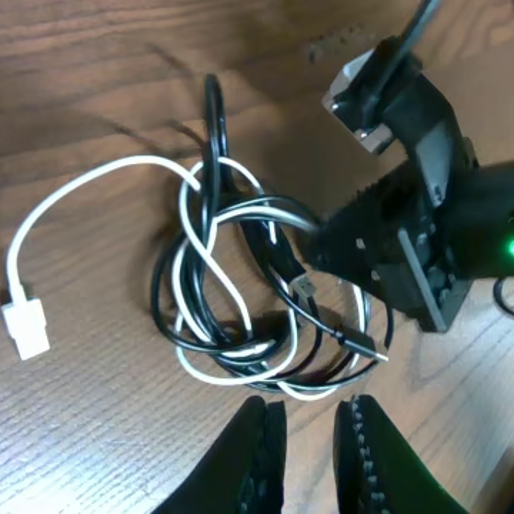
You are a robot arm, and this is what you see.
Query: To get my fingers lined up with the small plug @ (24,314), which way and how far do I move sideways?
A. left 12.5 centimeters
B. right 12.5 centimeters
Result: A
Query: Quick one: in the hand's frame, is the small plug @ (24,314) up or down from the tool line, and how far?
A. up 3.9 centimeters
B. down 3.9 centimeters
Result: B
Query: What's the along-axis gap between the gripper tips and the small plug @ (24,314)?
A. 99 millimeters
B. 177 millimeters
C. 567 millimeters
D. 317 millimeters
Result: A
